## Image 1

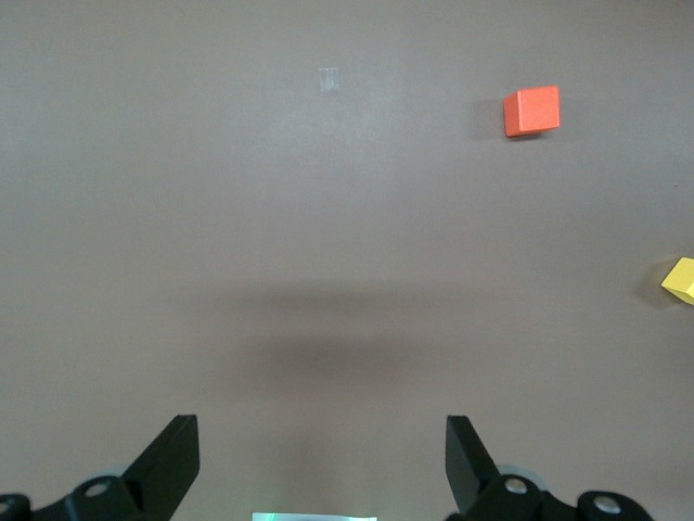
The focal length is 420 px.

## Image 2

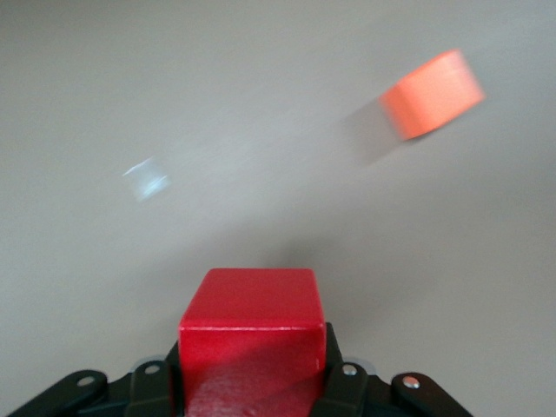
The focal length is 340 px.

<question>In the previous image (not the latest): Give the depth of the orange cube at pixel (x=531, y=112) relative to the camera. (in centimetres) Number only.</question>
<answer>50.8</answer>
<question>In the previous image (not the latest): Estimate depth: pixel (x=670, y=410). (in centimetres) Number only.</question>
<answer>62.9</answer>
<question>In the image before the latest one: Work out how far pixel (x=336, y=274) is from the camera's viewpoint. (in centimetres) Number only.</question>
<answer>58.8</answer>
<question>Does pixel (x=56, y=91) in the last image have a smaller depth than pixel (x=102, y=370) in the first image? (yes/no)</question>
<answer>yes</answer>
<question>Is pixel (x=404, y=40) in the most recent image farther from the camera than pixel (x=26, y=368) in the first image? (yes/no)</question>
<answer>no</answer>
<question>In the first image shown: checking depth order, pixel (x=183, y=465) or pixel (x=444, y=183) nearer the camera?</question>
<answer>pixel (x=183, y=465)</answer>
